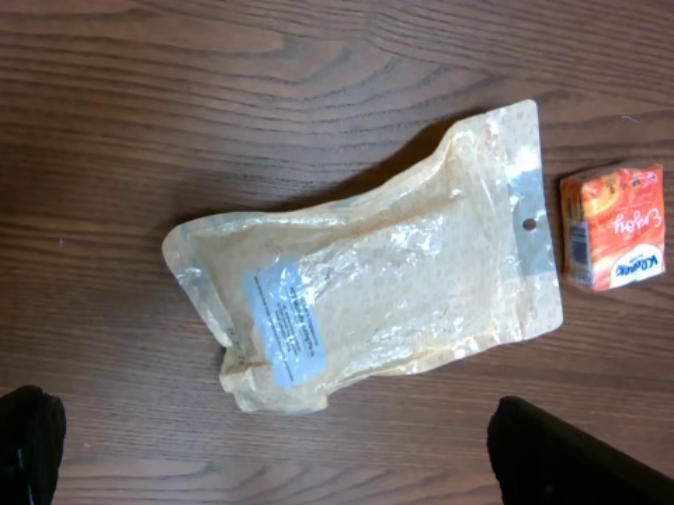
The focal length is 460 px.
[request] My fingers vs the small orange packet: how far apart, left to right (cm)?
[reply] right 21.1
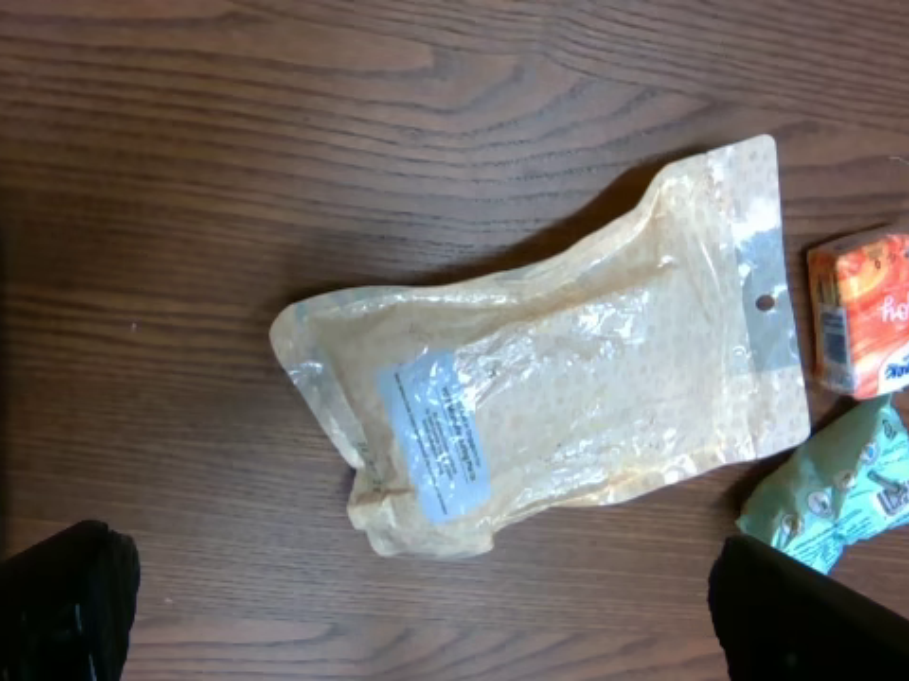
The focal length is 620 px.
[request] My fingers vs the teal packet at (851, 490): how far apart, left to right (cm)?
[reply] right 21.3
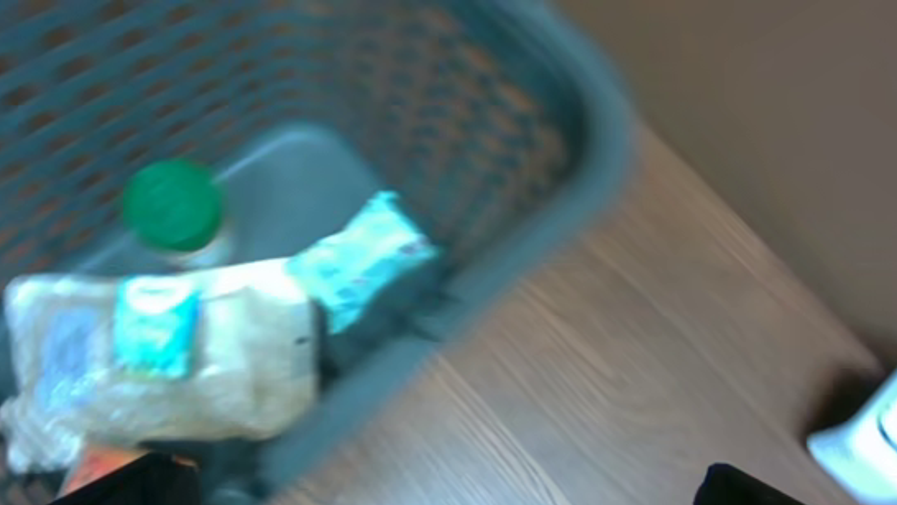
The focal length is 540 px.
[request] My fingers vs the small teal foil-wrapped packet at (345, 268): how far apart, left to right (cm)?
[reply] left 8.0
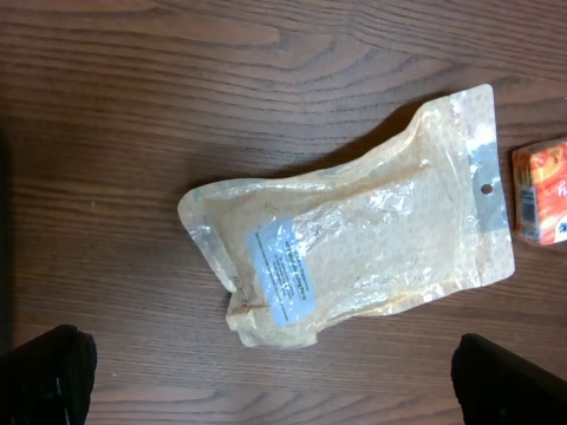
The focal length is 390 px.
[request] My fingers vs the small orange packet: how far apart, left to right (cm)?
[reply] right 21.1
